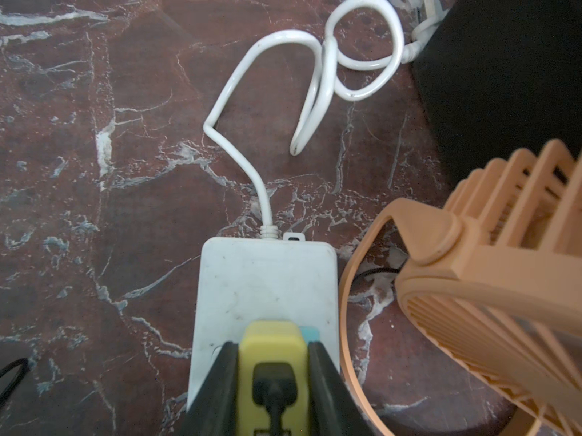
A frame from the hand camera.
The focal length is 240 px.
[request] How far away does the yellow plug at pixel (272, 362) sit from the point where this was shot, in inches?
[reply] 3.1 inches.
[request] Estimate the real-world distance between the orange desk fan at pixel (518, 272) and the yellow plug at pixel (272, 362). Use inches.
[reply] It comes to 3.0 inches.
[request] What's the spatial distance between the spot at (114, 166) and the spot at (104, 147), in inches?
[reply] I get 0.7 inches.
